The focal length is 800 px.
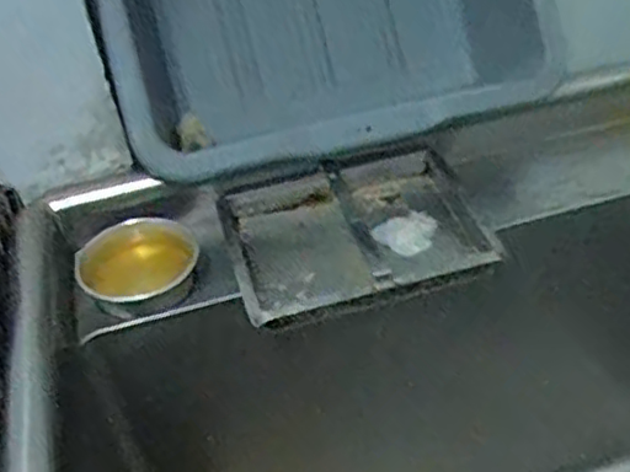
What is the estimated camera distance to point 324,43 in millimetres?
1060

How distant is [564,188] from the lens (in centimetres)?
85.1

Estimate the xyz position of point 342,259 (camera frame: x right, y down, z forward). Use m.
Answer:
(0.027, 0.023, 0.766)

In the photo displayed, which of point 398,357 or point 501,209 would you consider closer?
point 501,209

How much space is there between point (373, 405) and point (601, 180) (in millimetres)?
436

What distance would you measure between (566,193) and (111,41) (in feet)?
1.708

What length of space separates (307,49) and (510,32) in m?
0.271

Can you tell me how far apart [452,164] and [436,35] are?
0.882ft

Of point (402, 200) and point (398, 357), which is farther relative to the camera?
point (398, 357)

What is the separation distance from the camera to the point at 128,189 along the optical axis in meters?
0.823

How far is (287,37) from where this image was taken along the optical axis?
1063 mm

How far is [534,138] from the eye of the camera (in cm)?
82.9

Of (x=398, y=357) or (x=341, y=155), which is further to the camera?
(x=398, y=357)

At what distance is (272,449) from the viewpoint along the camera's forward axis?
3.425 feet

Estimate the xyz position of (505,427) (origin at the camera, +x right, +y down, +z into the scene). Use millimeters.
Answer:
(282, 284, 1169)

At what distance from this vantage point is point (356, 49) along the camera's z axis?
106.5cm

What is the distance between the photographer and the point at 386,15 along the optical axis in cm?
103.7

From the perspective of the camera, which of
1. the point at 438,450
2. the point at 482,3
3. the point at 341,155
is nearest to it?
the point at 341,155

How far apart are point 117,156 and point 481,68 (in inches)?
19.70

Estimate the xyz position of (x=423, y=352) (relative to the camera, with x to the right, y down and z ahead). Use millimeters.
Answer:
(149, 159, 1085)

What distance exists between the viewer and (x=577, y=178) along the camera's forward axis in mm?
855

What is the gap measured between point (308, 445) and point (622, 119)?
0.577m

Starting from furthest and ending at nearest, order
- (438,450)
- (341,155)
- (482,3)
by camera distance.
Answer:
(438,450) > (482,3) > (341,155)
